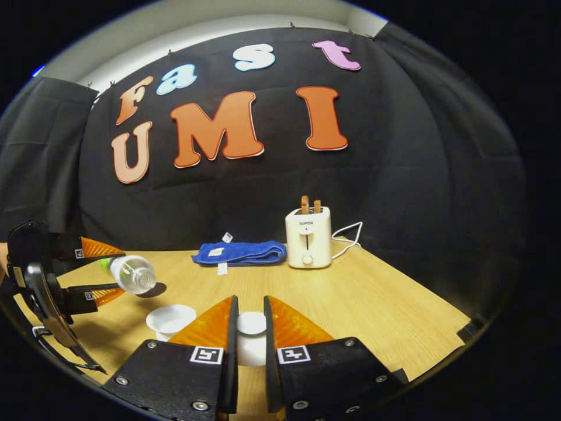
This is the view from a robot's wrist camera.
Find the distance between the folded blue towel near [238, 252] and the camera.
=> 58.0 cm or so.
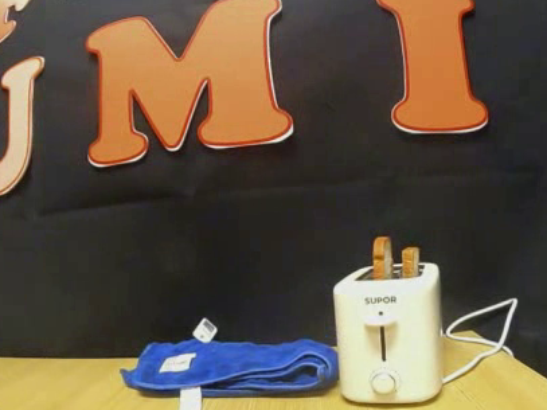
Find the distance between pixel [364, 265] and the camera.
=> 64.7 cm or so.
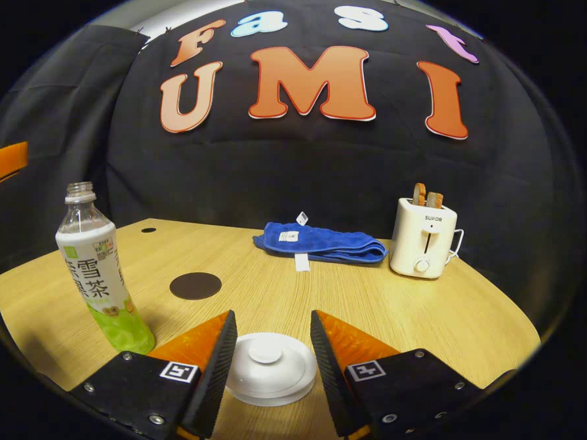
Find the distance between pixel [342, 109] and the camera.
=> 49.9 cm or so.
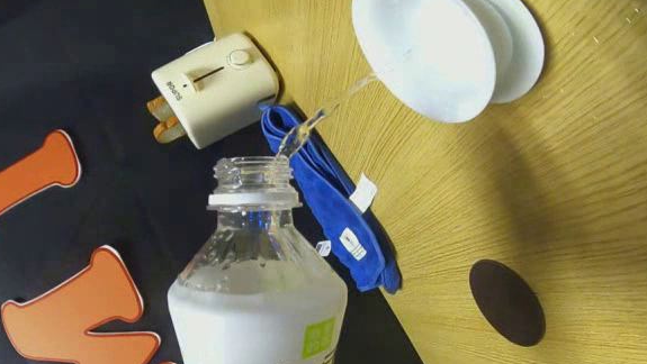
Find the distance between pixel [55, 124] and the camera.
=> 59.1 cm or so.
